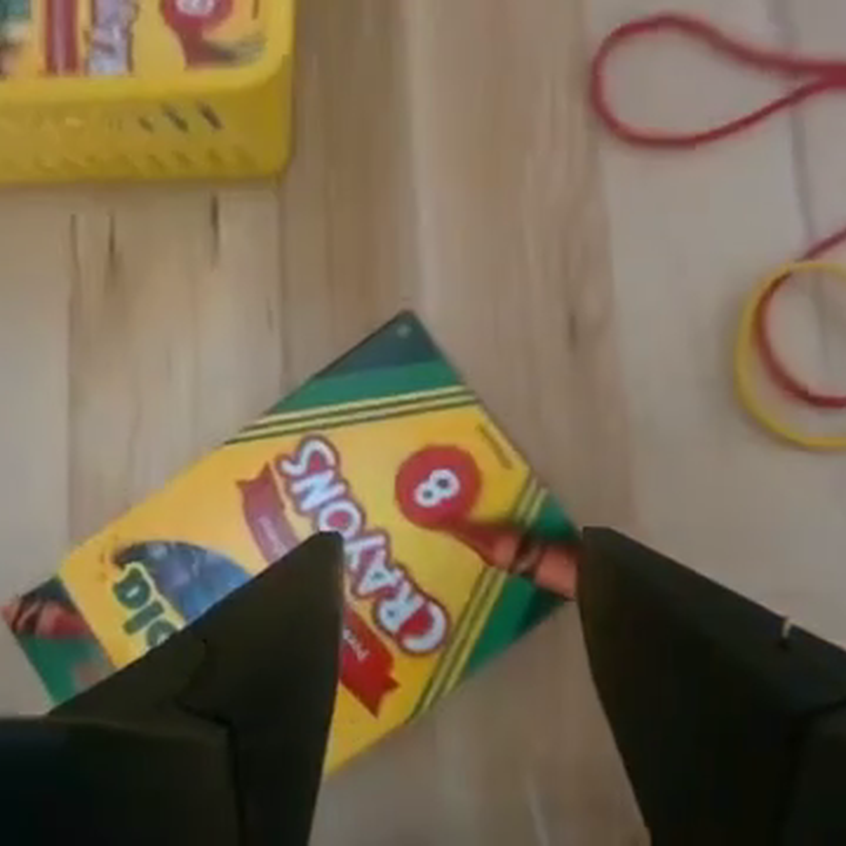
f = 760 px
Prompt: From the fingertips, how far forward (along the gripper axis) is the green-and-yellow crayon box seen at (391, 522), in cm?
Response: 4.8 centimeters

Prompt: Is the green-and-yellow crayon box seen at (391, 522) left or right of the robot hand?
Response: left

